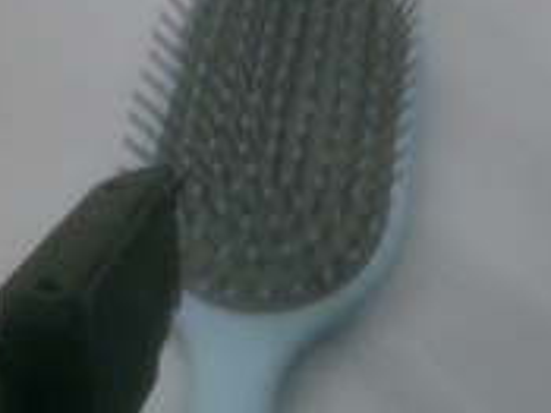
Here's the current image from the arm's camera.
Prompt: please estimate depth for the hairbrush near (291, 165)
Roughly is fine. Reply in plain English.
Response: Measured from the camera, the hairbrush near (291, 165) is 18 centimeters away.

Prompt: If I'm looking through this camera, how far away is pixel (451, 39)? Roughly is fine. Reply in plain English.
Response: Seen from the camera, pixel (451, 39) lies at a depth of 20 centimeters.

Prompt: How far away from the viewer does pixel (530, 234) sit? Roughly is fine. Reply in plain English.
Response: The distance from the camera to pixel (530, 234) is 18 centimeters.

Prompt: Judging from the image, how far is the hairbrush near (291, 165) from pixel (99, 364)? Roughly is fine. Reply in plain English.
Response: The real-world distance between the hairbrush near (291, 165) and pixel (99, 364) is approximately 11 centimeters.

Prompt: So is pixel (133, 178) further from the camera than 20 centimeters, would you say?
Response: No

